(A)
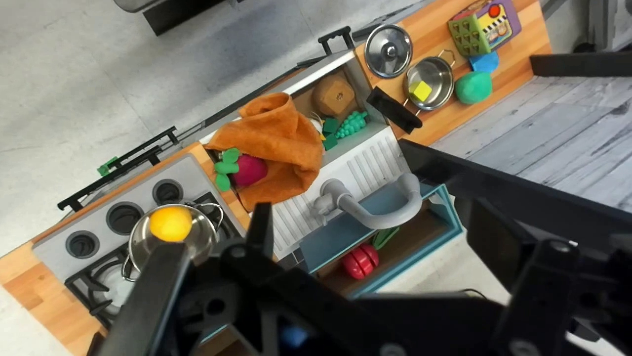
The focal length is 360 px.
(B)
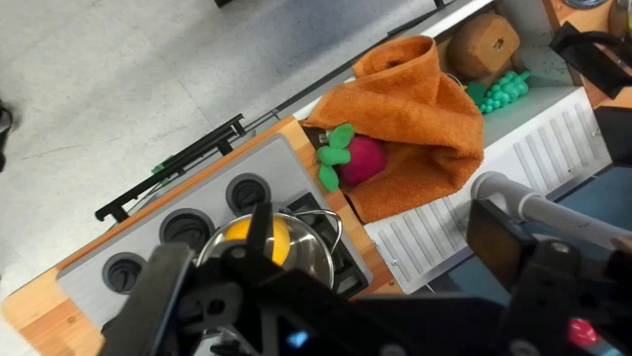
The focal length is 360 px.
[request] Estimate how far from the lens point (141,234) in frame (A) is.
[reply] Looks like 557 millimetres.
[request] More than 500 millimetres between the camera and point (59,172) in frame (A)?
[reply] yes
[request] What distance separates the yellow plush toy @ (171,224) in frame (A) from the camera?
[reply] Close to 543 millimetres.
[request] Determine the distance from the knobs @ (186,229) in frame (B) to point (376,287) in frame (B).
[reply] Somewhere around 240 millimetres.
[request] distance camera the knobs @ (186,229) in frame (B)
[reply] Around 390 millimetres.
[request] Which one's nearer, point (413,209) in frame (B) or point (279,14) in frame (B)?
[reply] Point (413,209) in frame (B) is nearer.
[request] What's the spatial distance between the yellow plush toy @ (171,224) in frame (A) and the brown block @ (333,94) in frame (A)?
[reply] roughly 372 millimetres
